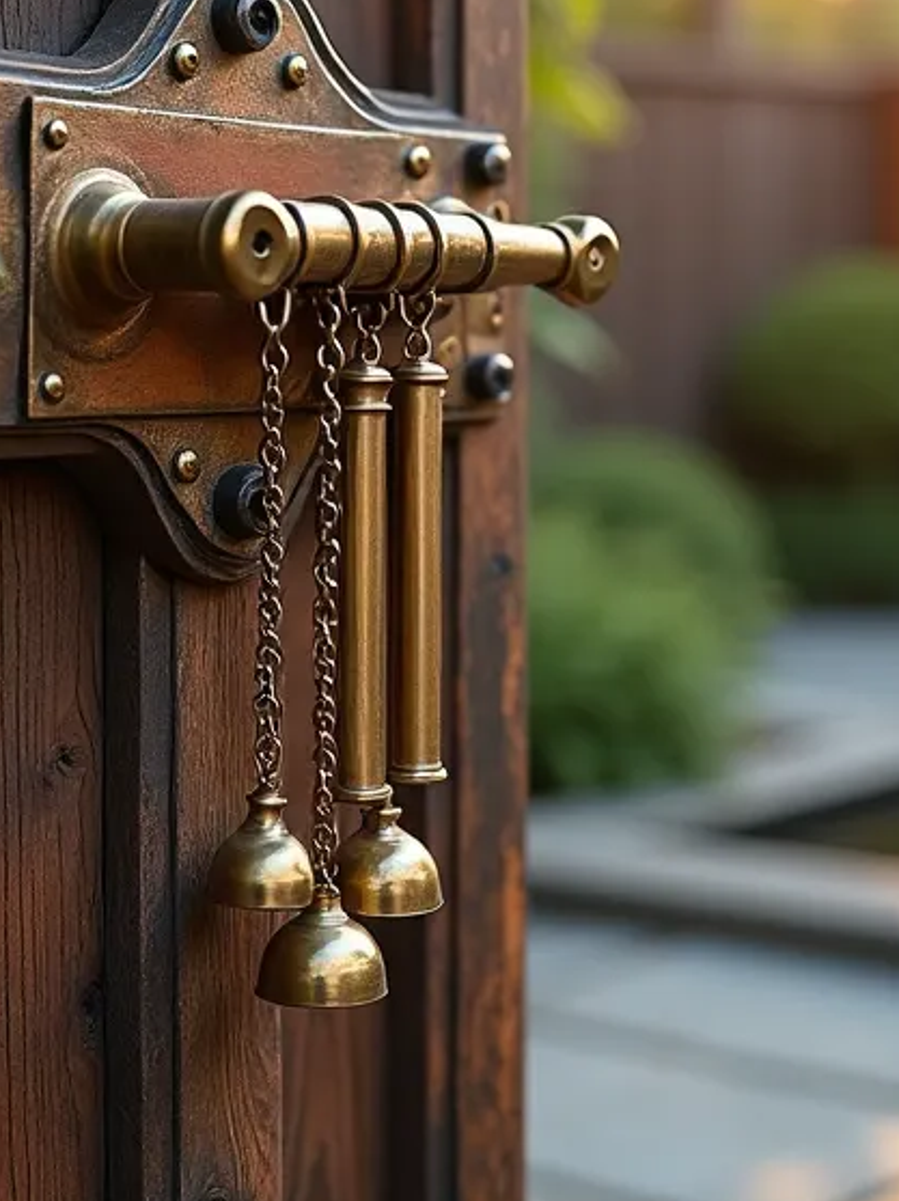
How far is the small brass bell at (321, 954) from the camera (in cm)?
102.6
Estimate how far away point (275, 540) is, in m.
1.036
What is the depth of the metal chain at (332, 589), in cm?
103.9
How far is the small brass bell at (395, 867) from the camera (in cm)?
103.9
